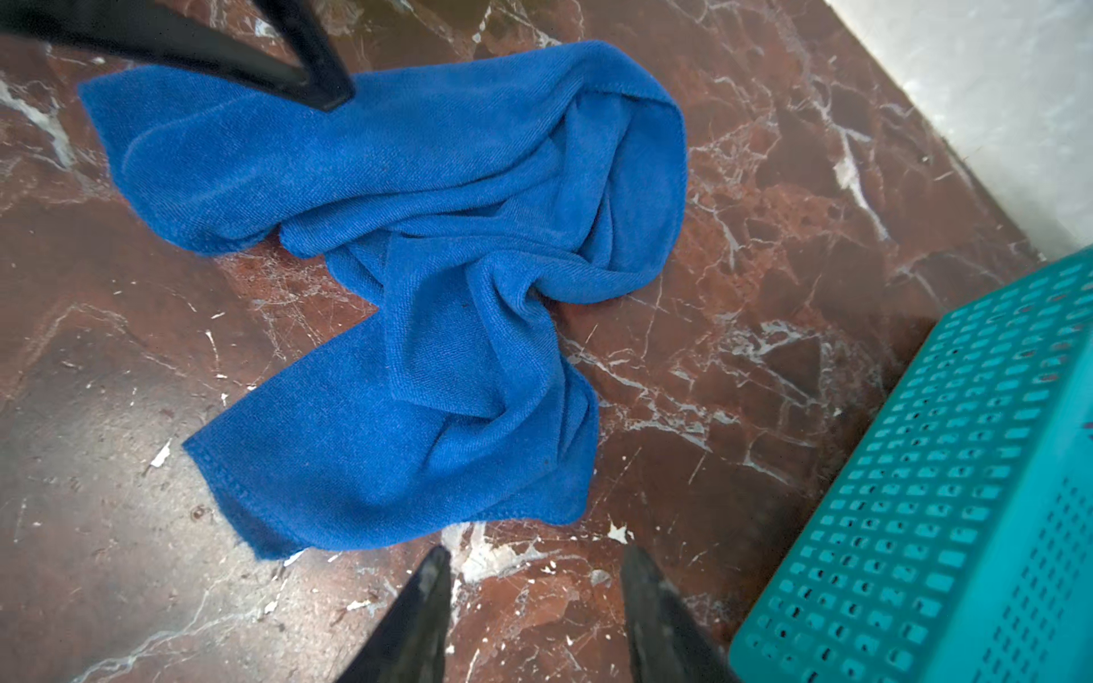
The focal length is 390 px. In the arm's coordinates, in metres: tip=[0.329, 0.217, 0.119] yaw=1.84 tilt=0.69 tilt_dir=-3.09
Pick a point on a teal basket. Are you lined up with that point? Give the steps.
Teal basket: at (946, 502)
Going straight down, the gripper lands at: (495, 499)
Error right in the image ≈ 0.188 m
Error up in the image ≈ 0.000 m
Image right, in the arm's axes = (cos(yaw), sin(yaw)) = (cos(1.84), sin(1.84)) = (-0.266, 0.964)
Image up, in the arm's axes = (-sin(yaw), cos(yaw)) = (-0.964, -0.266)
Move = error right × image right + error up × image up = 0.188 × (-0.266, 0.964) + 0.000 × (-0.964, -0.266) = (-0.050, 0.181) m
Target = tip + move = (0.329, 0.217) + (-0.050, 0.181) = (0.279, 0.398) m
Distance to move = √((-0.050)² + 0.181²) = 0.188 m
Lined up (within 0.02 m)? 0.188 ≥ 0.02, so no
